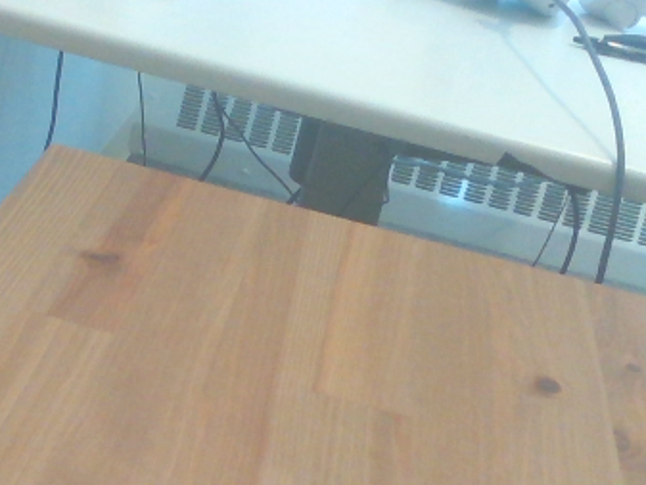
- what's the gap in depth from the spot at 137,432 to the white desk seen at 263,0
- Approximately 61.6 centimeters
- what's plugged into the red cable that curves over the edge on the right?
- that cable is dark, not red
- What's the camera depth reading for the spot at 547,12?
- Approximately 124.1 centimeters
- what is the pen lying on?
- a white desk
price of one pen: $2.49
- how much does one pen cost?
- one pen costs $2.49.
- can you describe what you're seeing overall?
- there's a wooden tabletop with a few dark knots in the foreground and a pale desk behind it. several dark cables hang down in the gap between them, with a slotted vent-like panel further back. a pen and some whitish objects are partly visible at the top right.
